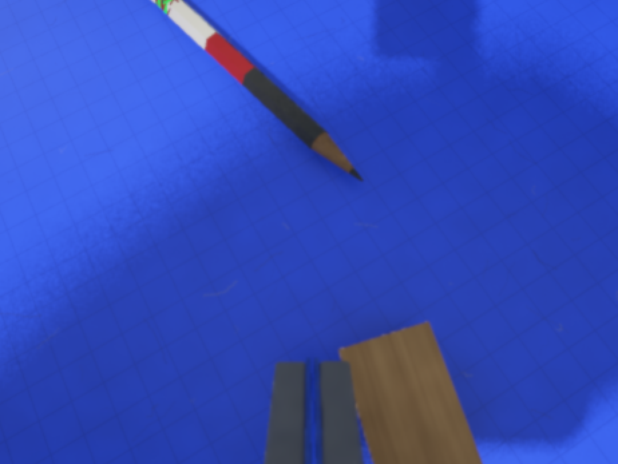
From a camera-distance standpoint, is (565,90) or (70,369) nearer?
(70,369)

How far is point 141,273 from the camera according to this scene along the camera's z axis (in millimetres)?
149

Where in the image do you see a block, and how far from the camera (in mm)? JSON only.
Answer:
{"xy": [409, 407], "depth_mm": 120}

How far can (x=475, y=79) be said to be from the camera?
0.546 feet

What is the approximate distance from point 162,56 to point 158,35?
1.2 centimetres

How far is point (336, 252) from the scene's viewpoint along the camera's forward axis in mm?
149

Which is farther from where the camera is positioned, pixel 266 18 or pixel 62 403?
pixel 266 18

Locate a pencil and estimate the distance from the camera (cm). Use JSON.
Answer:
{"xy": [241, 68], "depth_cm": 16.1}

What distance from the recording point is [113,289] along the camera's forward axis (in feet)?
0.485

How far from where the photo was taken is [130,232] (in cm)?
15.3

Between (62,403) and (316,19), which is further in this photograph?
(316,19)

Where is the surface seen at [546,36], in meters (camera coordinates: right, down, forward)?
(0.100, -0.082, 0.171)

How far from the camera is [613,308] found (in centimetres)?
14.0

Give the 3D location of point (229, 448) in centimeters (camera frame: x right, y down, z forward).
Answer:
(-2.5, 6.9, 13.2)

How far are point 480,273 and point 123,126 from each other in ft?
0.488

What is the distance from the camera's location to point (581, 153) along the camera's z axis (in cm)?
15.6

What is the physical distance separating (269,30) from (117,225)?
0.341 feet

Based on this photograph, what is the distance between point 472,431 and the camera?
0.431 ft

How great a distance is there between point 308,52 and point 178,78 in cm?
5.6
